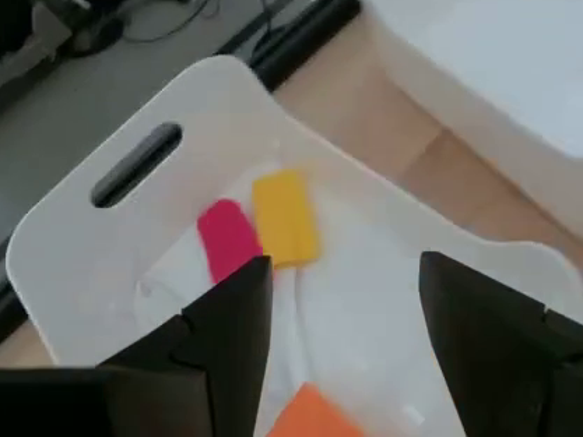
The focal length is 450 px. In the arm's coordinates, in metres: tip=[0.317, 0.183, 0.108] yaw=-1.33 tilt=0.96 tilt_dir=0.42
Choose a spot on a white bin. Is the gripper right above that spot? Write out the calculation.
White bin: at (558, 38)
Spot straight below the gripper: (386, 367)
Offset right in the image ≈ 0.118 m
Offset up in the image ≈ 0.172 m
Image right, in the arm's axes = (cos(yaw), sin(yaw)) = (cos(-1.33), sin(-1.33)) = (0.238, -0.971)
Image up, in the arm's axes = (-sin(yaw), cos(yaw)) = (0.971, 0.238)
Move = offset right * image right + offset up * image up = 0.118 * (0.238, -0.971) + 0.172 * (0.971, 0.238) = (0.195, -0.074) m
New position = tip + move = (0.317, 0.183) + (0.195, -0.074) = (0.512, 0.109) m
Length of the move = sqrt(0.195^2 + (-0.074)^2) = 0.209 m
Lined up (within 0.02 m)? 0.209 >= 0.02, so no
